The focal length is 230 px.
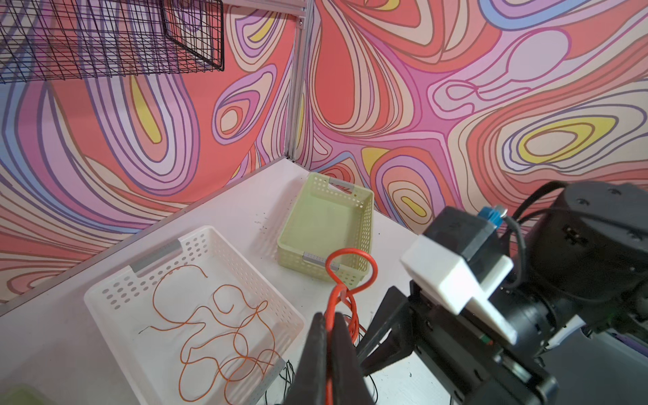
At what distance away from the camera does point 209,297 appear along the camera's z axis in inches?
17.95

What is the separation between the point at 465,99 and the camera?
0.558 m

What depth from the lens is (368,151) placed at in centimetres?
76.1

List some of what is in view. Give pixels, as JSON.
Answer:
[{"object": "orange cable", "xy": [339, 291]}]

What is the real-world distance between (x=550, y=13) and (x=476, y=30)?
118 mm

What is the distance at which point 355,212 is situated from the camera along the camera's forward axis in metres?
0.736

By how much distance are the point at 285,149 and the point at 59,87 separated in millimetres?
626

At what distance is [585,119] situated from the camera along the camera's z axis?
0.467 metres

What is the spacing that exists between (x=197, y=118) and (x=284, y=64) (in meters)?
0.321

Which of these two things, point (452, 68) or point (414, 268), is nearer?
point (414, 268)

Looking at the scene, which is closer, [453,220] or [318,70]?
[453,220]

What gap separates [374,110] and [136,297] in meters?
0.707

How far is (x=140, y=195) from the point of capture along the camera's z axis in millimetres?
525

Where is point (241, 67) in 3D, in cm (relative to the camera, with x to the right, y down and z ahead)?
(-22.6, -32.6, 60.0)

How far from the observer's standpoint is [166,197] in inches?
22.91

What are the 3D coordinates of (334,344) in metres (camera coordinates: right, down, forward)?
(0.003, 0.044, 0.073)

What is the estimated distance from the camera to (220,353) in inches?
15.56
